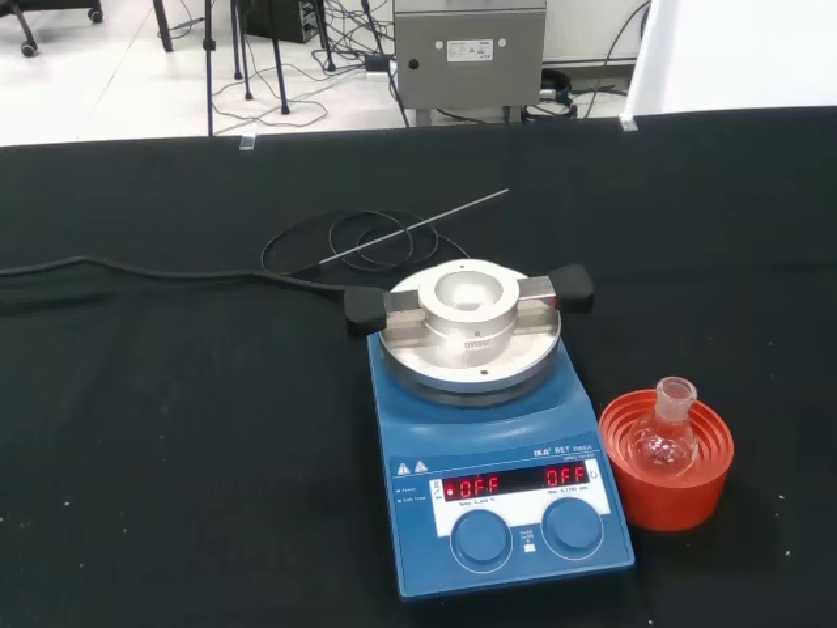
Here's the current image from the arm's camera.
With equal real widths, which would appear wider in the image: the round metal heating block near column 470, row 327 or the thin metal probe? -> the round metal heating block
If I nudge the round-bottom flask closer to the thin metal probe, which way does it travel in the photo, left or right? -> left
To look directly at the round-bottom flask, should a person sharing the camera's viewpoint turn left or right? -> right
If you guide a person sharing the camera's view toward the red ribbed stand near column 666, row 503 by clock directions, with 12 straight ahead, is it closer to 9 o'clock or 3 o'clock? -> 3 o'clock
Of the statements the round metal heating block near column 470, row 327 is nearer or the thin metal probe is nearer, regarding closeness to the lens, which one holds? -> the round metal heating block is nearer
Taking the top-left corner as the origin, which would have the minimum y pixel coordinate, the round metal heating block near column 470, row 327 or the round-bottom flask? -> the round metal heating block
